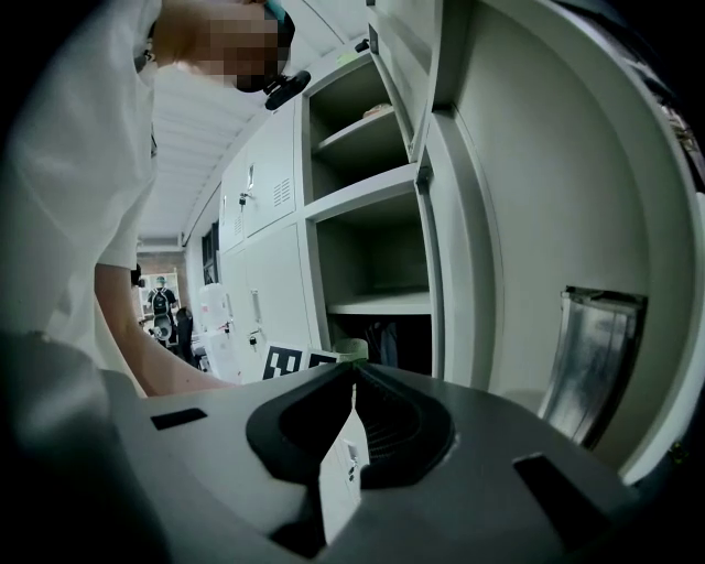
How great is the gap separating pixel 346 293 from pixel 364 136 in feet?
1.431

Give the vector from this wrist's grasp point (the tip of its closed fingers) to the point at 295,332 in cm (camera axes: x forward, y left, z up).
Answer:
(29.3, 13.9, -7.6)

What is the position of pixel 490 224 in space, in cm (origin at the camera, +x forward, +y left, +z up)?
(9.0, -9.2, 3.8)

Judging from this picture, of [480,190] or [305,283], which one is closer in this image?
[480,190]

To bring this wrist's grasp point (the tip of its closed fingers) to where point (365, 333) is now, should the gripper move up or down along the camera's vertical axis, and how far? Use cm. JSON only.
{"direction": "down", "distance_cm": 7.3}

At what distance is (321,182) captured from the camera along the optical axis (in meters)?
0.402

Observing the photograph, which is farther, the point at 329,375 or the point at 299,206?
the point at 299,206

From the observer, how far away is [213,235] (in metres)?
2.496

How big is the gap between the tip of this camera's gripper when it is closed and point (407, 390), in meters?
0.049

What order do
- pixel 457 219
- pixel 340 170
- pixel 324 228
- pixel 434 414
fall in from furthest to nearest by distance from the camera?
pixel 340 170, pixel 324 228, pixel 457 219, pixel 434 414

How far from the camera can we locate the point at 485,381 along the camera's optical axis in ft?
0.320

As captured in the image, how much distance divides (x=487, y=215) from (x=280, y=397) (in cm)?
16.0

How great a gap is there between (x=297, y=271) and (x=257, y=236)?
22.0 centimetres

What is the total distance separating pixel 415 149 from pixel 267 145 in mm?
506

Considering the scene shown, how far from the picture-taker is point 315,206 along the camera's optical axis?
335 mm

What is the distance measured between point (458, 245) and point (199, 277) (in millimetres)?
4262

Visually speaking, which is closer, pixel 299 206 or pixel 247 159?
pixel 299 206

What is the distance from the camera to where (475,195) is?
0.095m

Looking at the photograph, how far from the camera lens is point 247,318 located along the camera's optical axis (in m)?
0.543

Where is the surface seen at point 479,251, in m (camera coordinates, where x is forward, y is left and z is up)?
(0.098, -0.087, 0.020)

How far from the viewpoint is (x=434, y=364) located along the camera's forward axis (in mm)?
240

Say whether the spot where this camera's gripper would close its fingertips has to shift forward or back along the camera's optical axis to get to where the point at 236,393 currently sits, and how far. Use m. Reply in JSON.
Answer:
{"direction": "back", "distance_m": 0.046}

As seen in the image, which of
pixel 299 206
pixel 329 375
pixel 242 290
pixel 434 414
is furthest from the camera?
pixel 242 290

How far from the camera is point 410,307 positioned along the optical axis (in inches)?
12.19

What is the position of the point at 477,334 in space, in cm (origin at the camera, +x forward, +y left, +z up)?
(10.2, -9.0, -3.9)

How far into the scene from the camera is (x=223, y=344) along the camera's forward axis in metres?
1.325

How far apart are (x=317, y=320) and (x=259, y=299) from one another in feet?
0.801
